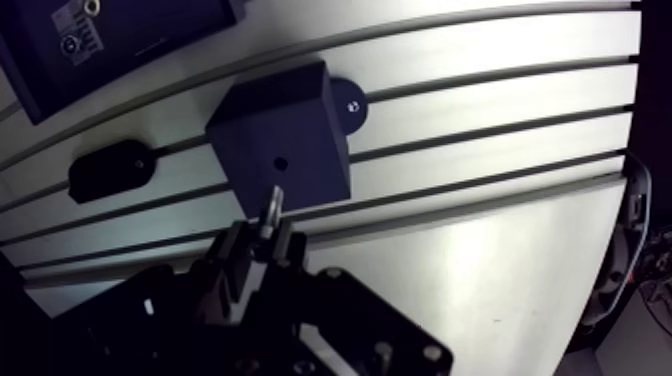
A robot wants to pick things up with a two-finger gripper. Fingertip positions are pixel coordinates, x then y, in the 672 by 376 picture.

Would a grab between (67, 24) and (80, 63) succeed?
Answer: Yes

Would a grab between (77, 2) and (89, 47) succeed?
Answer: No

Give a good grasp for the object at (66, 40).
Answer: [[68, 21], [84, 63]]

